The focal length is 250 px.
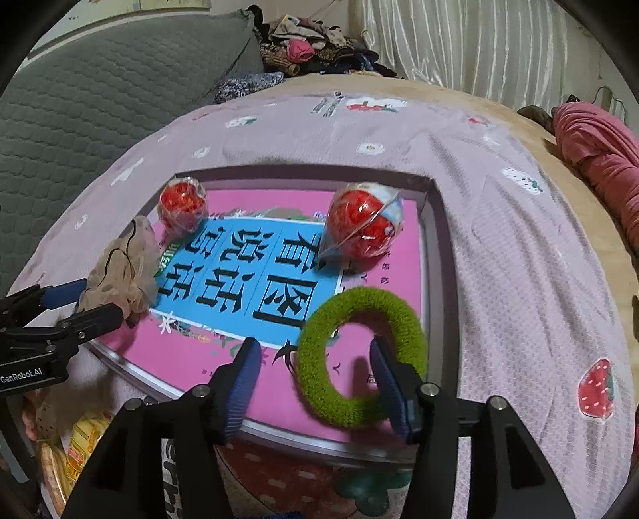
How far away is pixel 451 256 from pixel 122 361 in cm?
26.3

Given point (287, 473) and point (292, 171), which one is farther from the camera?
point (292, 171)

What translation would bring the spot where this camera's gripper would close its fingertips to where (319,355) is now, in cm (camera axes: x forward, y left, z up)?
(-0.2, 0.0, -0.4)

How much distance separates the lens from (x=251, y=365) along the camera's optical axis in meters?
0.104

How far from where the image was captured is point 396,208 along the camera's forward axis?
0.156 meters

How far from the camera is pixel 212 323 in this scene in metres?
0.161

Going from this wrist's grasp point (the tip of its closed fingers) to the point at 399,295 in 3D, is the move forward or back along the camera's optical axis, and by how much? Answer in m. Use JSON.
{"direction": "forward", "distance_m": 0.033}

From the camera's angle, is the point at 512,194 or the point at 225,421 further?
the point at 512,194

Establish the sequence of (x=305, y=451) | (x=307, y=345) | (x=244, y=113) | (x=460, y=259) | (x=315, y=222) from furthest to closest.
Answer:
(x=244, y=113)
(x=315, y=222)
(x=460, y=259)
(x=307, y=345)
(x=305, y=451)

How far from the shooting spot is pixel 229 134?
1.230 feet

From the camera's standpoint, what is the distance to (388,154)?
26.9 centimetres

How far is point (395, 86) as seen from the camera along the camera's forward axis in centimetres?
73.2

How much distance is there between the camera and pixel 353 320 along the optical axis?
0.155 meters

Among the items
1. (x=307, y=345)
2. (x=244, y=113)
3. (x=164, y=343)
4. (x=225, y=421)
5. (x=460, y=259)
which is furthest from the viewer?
(x=244, y=113)

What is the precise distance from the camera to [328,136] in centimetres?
31.6

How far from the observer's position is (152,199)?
0.233 meters

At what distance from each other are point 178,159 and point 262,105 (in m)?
0.303

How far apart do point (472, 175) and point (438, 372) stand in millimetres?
250

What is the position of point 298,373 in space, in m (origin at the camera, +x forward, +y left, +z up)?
(0.125, 0.010, -0.051)

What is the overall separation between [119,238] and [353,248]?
185mm

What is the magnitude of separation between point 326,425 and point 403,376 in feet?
0.200

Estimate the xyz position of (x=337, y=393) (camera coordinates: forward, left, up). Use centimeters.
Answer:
(11.4, -1.0, -5.8)

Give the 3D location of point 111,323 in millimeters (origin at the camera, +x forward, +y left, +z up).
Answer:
(124, 143, -31)

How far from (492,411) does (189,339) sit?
179 mm

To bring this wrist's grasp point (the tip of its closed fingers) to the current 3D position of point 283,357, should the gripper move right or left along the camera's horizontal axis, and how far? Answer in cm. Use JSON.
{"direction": "left", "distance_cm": 2.2}

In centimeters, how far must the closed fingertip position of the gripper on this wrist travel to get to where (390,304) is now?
4.7

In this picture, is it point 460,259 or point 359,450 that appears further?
point 460,259
